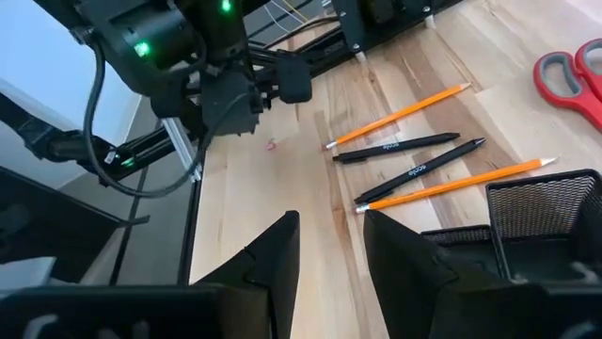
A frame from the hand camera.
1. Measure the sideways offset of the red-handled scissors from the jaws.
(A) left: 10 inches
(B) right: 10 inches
(B) right: 10 inches
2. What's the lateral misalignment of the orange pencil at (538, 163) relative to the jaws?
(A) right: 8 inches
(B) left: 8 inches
(A) right: 8 inches
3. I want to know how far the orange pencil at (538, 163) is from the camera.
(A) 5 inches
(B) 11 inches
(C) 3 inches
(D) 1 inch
(B) 11 inches
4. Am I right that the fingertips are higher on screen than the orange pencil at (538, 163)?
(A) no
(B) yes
(A) no
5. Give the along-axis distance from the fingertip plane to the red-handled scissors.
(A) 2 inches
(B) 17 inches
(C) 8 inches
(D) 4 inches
(C) 8 inches
